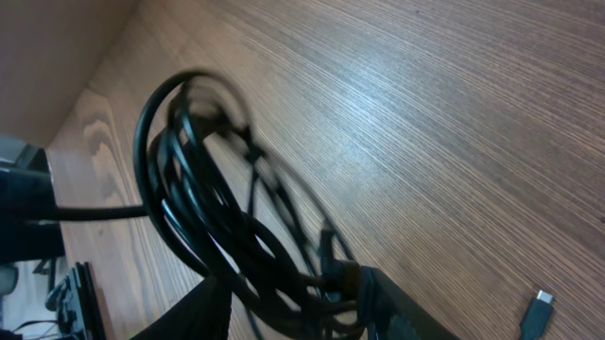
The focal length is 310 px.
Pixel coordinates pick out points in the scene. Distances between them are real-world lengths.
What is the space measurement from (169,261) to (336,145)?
0.903ft

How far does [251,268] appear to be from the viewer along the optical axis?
94 mm

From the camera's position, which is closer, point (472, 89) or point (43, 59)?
point (472, 89)

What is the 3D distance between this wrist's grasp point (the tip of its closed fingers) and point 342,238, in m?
0.203

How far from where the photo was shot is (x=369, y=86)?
0.315 metres

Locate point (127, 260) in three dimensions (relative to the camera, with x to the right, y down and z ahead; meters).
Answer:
(-0.262, 0.138, 0.463)

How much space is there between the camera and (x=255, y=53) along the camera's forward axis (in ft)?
1.372

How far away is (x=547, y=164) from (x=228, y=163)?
32.4 centimetres

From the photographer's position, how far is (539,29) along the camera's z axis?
24.5 centimetres

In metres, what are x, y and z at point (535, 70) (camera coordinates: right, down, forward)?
(0.187, -0.078, 0.240)

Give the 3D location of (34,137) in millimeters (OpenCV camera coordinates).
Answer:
(-622, -75, 712)

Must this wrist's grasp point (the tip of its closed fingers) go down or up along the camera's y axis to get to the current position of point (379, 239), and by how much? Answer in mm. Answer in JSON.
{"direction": "down", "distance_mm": 28}

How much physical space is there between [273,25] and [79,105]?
55.3 cm

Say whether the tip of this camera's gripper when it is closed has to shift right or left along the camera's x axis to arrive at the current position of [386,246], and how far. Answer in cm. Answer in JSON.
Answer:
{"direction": "right", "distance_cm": 7.6}

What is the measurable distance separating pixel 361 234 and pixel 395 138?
9.5 centimetres

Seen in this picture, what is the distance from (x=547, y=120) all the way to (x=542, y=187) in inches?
2.04

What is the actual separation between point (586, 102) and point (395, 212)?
6.22 inches

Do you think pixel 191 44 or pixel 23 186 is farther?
pixel 23 186

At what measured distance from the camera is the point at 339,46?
1.138 feet

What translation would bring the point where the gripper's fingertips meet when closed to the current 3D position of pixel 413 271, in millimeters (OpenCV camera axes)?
(95, 50, 158)

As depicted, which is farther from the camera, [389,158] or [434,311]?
[389,158]

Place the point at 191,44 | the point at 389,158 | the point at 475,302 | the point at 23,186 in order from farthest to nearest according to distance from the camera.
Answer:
the point at 23,186 → the point at 191,44 → the point at 389,158 → the point at 475,302

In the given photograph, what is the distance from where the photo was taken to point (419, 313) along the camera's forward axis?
0.065 m

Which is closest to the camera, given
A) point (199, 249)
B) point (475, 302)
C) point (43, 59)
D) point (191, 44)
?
point (199, 249)

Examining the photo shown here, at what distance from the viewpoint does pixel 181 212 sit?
91 mm

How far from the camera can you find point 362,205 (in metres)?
0.289

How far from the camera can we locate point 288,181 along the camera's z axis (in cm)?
33.9
